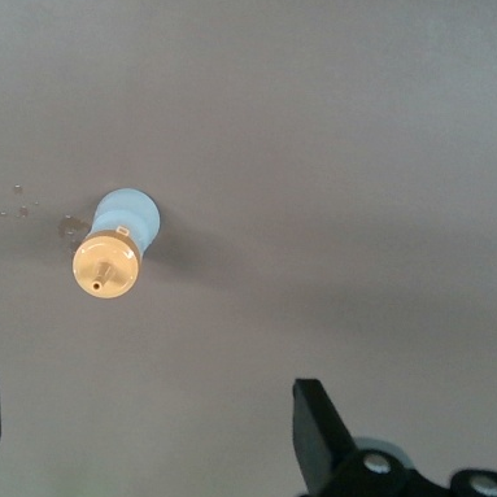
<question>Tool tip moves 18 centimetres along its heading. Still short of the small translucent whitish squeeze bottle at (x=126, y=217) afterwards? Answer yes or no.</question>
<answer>Yes.</answer>
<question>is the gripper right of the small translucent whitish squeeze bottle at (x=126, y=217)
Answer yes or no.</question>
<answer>Yes.</answer>
